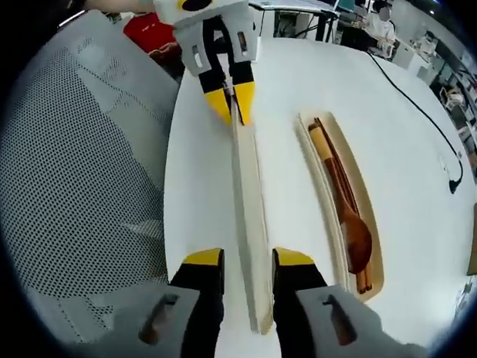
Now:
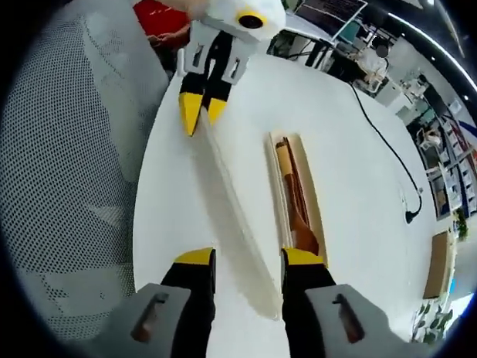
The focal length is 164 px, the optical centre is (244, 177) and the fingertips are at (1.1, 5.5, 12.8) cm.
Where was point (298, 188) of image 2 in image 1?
[341, 173]
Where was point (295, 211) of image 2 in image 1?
[342, 200]
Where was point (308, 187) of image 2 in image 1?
[352, 170]
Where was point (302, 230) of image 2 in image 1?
[353, 222]
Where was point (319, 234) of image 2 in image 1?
[371, 225]
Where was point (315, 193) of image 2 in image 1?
[361, 178]
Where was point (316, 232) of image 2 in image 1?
[368, 223]
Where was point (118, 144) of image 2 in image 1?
[140, 159]
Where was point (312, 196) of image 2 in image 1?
[359, 181]
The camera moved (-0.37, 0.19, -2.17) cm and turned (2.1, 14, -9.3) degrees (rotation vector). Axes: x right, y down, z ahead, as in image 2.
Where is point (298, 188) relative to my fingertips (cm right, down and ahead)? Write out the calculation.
Match in image 1: (341, 173)
Lens distortion: too large to triangulate
Estimated depth ≈ 21.4 cm
Right of the camera ≈ 7.4 cm
Down from the camera ≈ 1.4 cm
Offset = (right, down, depth) - fingertips = (7.4, 1.4, 21.4) - (1.1, 5.5, 12.8) = (6.3, -4.1, 8.6) cm
Between the fingers? no
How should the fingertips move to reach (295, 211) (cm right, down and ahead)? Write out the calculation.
Match in image 1: (342, 200)
Lens distortion: too large to triangulate
Estimated depth ≈ 19.5 cm
Right of the camera ≈ 6.4 cm
Down from the camera ≈ 4.2 cm
Offset = (right, down, depth) - fingertips = (6.4, 4.2, 19.5) - (1.1, 5.5, 12.8) = (5.3, -1.3, 6.7) cm
Between the fingers? no
